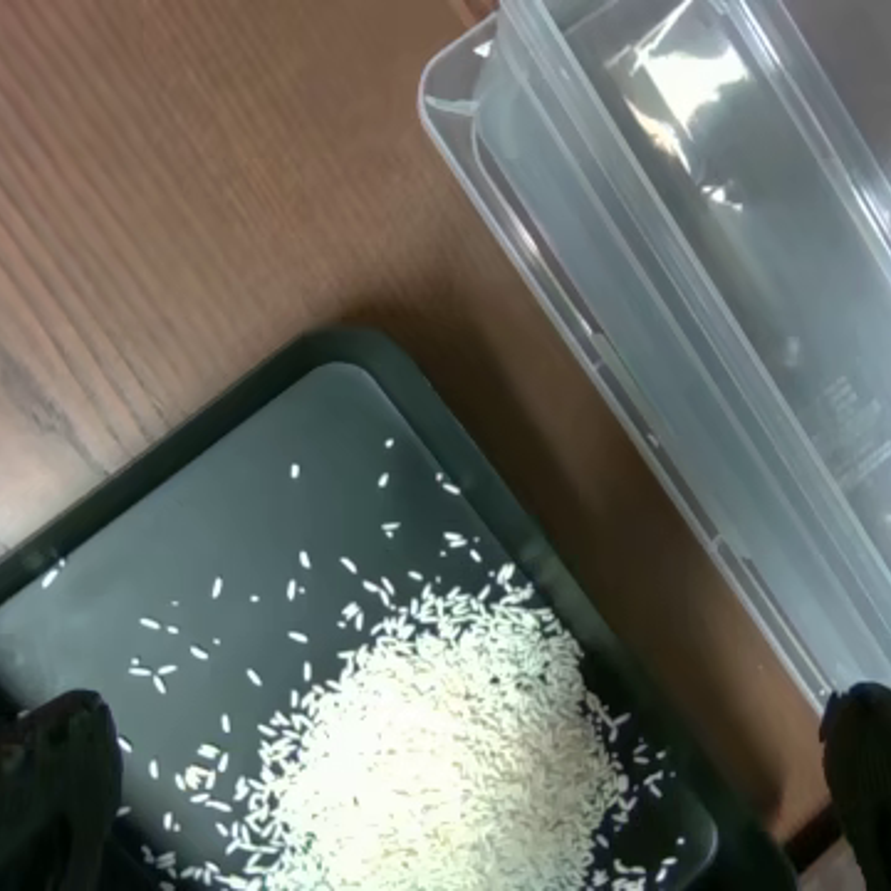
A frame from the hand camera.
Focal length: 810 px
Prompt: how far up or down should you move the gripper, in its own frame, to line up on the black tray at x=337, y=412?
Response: Down by 42 millimetres.

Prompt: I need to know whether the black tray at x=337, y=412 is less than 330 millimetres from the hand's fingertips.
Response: Yep.

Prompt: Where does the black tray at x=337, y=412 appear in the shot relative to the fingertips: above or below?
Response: Above.

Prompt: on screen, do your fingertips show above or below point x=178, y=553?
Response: Below.

